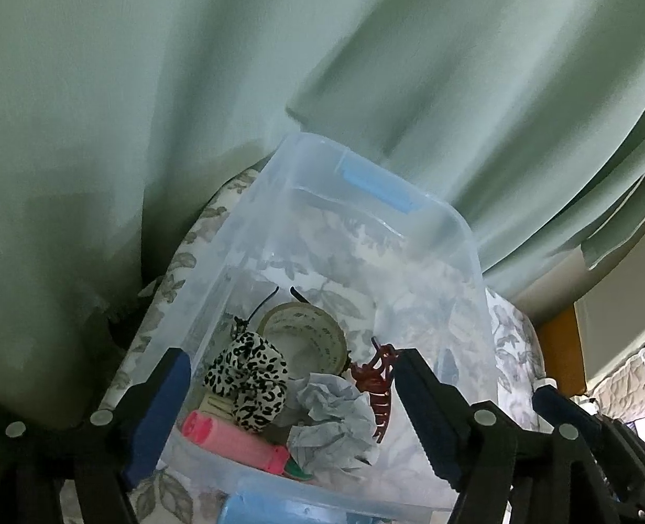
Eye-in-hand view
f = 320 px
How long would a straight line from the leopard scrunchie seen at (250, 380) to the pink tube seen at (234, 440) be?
about 1.9 inches
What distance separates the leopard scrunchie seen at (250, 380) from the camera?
about 8.4 inches
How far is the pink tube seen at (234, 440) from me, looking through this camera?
about 7.0 inches
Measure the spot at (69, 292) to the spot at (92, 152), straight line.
about 6.7 inches
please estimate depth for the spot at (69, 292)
about 11.2 inches
